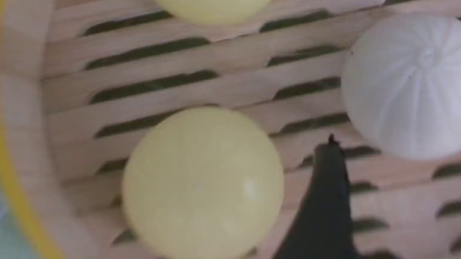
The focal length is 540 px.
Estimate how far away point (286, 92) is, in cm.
21.0
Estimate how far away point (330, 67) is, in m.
0.209
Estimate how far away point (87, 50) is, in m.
0.217
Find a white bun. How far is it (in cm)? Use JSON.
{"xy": [420, 86], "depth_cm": 16.5}
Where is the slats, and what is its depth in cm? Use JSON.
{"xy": [289, 38], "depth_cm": 21.3}
